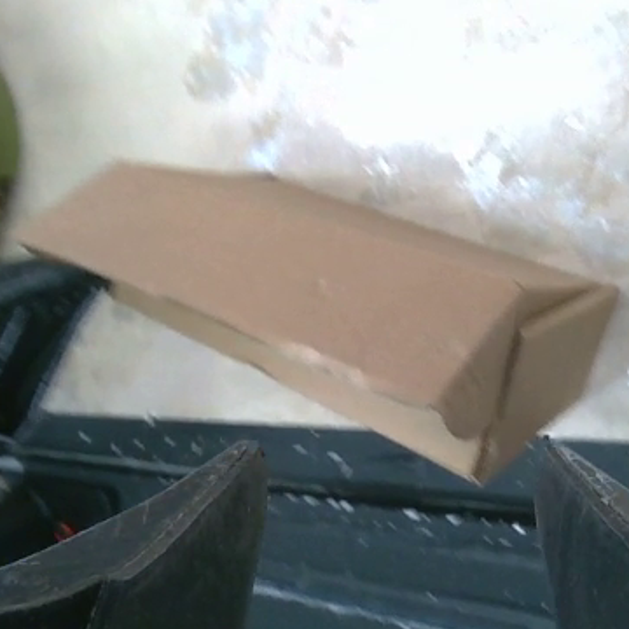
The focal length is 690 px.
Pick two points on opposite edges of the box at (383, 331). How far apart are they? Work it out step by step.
Actual span: about 21.0 cm
Edge pixels: (35, 218), (579, 395)
Span in the image = sqrt((579 - 35)^2 + (395 - 218)^2) = 572 px
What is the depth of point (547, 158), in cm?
26.3
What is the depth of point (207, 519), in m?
0.106
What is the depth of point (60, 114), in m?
0.418
